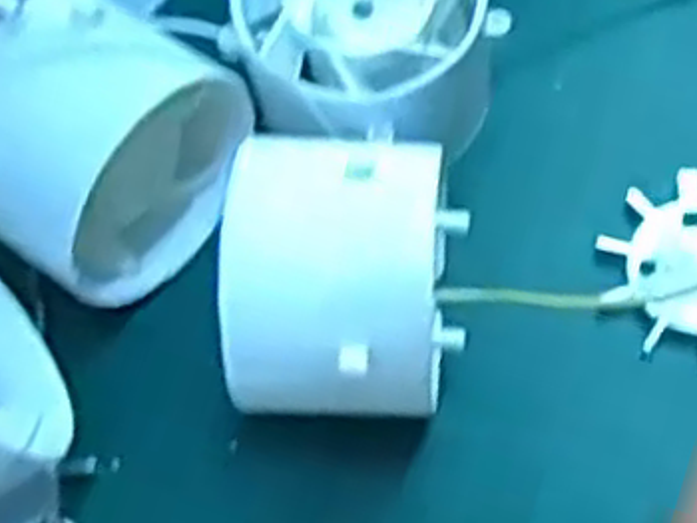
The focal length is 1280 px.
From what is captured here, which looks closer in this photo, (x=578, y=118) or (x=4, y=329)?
(x=4, y=329)

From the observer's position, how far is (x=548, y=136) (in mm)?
275

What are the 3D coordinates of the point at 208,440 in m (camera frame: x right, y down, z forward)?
(-0.028, 0.035, 0.255)

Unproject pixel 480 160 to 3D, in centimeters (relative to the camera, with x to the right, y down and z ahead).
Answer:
(2.8, -2.2, 27.3)

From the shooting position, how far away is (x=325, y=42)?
24.9 cm

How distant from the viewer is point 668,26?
0.285 metres

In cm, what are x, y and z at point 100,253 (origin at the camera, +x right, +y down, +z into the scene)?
(-4.8, -0.1, 26.0)

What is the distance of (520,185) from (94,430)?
0.100 meters

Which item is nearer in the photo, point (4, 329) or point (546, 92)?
point (4, 329)

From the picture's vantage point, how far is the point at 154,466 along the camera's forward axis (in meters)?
0.252

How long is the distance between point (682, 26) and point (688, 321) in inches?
2.91

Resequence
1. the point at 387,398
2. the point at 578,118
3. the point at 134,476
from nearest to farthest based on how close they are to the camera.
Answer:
1. the point at 387,398
2. the point at 134,476
3. the point at 578,118

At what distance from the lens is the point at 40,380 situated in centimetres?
24.5

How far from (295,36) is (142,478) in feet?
0.297

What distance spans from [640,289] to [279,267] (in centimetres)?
7.7

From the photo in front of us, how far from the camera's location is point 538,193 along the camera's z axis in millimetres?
269

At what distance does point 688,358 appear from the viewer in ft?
0.817

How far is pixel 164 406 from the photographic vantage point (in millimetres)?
256

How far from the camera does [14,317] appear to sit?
0.247 meters

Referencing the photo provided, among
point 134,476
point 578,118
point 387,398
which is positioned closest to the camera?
point 387,398

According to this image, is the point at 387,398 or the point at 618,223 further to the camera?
the point at 618,223

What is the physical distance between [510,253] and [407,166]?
1.58 inches

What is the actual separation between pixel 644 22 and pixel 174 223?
11.4 centimetres
